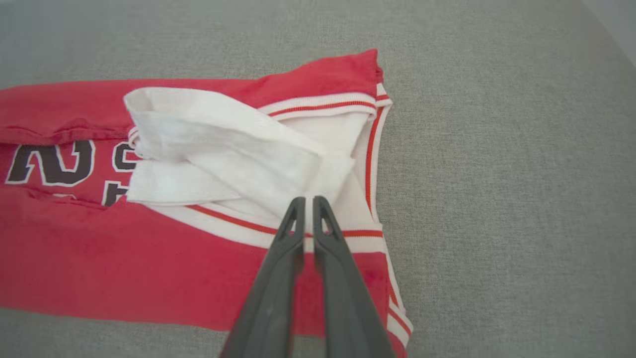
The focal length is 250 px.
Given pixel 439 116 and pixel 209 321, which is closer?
pixel 209 321

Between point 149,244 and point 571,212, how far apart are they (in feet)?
0.901

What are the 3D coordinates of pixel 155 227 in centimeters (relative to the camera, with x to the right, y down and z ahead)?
(-10.6, 1.9, 15.5)

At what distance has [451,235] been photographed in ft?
0.489

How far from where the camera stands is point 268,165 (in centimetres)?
13.5

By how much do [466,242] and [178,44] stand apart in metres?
0.294

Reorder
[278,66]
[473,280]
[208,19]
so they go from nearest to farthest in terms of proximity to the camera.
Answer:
1. [473,280]
2. [278,66]
3. [208,19]

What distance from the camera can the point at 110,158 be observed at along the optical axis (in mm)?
178

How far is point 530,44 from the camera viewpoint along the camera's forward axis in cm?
21.5

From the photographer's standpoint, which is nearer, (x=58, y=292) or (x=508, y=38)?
(x=58, y=292)

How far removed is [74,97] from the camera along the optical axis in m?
0.187

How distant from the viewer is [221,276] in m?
0.147

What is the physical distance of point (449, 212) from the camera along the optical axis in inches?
6.05

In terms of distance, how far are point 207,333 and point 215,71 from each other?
20.2cm

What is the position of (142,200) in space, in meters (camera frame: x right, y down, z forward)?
(-0.113, 0.001, 0.153)

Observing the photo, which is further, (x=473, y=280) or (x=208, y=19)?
(x=208, y=19)

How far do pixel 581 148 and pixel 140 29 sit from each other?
1.341ft

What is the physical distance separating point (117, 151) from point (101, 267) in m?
0.086

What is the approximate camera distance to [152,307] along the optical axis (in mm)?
146

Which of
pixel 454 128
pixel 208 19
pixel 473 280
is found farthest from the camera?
pixel 208 19

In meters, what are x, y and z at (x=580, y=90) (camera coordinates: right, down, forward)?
(0.221, -0.091, 0.191)

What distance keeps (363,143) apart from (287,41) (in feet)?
0.437

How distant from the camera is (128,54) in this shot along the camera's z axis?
22.4cm
